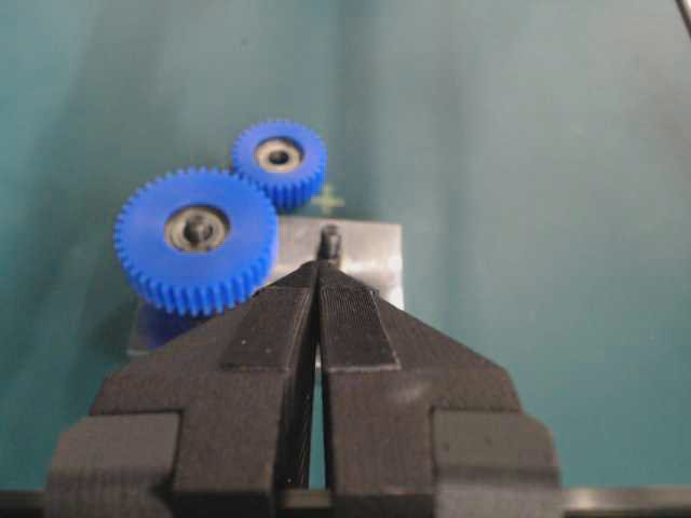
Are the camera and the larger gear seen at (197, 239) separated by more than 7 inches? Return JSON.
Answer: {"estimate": true}
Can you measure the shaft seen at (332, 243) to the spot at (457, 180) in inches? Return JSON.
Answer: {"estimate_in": 6.3}
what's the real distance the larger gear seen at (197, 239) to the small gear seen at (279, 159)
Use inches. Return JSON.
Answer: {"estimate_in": 4.7}
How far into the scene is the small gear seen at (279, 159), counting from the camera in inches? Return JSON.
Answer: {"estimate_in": 17.9}
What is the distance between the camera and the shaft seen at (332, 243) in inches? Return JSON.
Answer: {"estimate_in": 13.8}
